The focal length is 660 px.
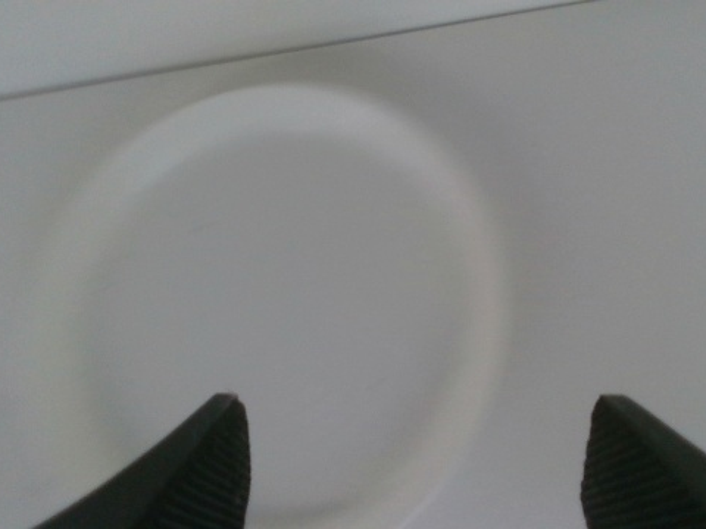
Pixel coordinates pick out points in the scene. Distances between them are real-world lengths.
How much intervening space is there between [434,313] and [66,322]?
0.157 m

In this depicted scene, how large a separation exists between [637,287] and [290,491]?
0.156 meters

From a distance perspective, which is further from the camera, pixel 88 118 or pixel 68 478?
pixel 88 118

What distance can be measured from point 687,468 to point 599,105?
21.6 cm

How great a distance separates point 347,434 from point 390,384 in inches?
1.00

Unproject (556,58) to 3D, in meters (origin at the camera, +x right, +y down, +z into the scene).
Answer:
(0.086, -0.088, 0.281)

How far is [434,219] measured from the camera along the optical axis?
10.72 inches

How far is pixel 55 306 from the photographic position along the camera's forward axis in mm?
292

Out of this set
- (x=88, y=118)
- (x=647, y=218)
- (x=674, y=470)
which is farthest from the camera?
(x=88, y=118)

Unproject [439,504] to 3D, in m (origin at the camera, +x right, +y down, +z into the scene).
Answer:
(0.032, 0.090, 0.249)

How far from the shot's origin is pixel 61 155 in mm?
309

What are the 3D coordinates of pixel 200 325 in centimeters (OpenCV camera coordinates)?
(-6.3, 2.5, 27.9)

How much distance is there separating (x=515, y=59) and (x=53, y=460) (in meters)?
0.255

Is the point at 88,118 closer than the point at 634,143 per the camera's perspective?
No

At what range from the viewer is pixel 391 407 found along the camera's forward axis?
25.9 cm

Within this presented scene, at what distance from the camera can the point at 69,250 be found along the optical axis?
297 mm

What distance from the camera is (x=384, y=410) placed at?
0.259 m

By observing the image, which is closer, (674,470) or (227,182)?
(674,470)

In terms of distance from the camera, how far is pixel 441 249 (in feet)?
0.884

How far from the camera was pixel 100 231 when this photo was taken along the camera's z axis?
0.297m

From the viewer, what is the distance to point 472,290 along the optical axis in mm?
263

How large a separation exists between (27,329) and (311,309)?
0.125 m

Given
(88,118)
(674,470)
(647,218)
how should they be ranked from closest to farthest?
1. (674,470)
2. (647,218)
3. (88,118)
